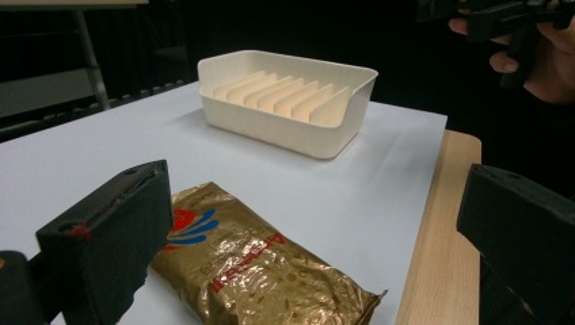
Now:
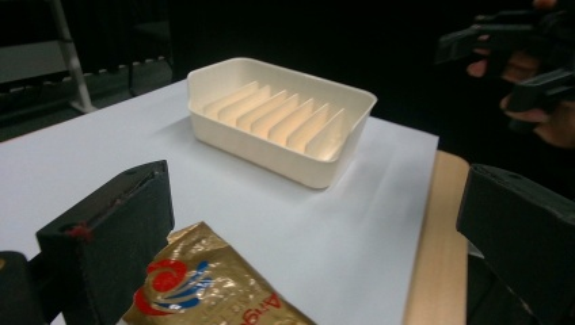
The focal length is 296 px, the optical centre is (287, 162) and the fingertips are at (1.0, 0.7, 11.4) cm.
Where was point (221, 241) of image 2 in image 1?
[228, 195]
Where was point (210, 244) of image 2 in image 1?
[218, 197]
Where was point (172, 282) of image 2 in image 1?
[182, 224]
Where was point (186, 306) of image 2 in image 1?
[194, 242]
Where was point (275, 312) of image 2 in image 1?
[279, 246]
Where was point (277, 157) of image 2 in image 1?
[283, 130]
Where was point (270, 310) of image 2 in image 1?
[274, 245]
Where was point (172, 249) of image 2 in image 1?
[183, 203]
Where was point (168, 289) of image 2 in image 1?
[178, 229]
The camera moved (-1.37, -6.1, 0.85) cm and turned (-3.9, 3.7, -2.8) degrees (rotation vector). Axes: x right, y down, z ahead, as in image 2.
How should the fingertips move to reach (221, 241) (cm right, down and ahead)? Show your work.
Same point in image 1: (228, 195)
Lens distortion: small
Corrected for the turn = (228, 195) rotated by (3.9, -3.7, 2.8) degrees = (207, 172)
Disparity in y = 172 - 241 = -69 px
Pixels from centre = 172 - 162 = 10 px
Depth = (focal length * move down - pixels from centre * move ahead) / disparity = (296 * (-6.1) - 10 * 0.85) / (-69) = (-1805.6 - 8.5) / (-69) = -1814.1 / (-69) = 26.3 cm
Right of the camera = (x - centre x) * depth / focal length = (221 - 287) * 26.3 / 296 = -5.9 cm
Down from the camera = (y - centre y) * depth / focal length = (241 - 162) * 26.3 / 296 = 7.0 cm
Offset = (right, down, depth) - fingertips = (-5.9, 7.0, 26.3) - (1.0, 0.7, 11.4) = (-6.9, 6.3, 14.9) cm
Would the fingertips close on that exact spot? no
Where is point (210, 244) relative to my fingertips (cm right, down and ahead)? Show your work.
Same point in image 1: (218, 197)
Lens distortion: small
Corrected for the turn = (218, 197) rotated by (3.9, -3.7, 2.8) degrees = (197, 173)
Disparity in y = 173 - 244 = -71 px
Pixels from centre = 173 - 162 = 11 px
Depth = (focal length * move down - pixels from centre * move ahead) / disparity = (296 * (-6.1) - 11 * 0.85) / (-71) = (-1805.6 - 9.35) / (-71) = -1814.95 / (-71) = 25.6 cm
Right of the camera = (x - centre x) * depth / focal length = (210 - 287) * 25.6 / 296 = -6.7 cm
Down from the camera = (y - centre y) * depth / focal length = (244 - 162) * 25.6 / 296 = 7.1 cm
Offset = (right, down, depth) - fingertips = (-6.7, 7.1, 25.6) - (1.0, 0.7, 11.4) = (-7.7, 6.4, 14.2) cm
Would the fingertips close on that exact spot? no
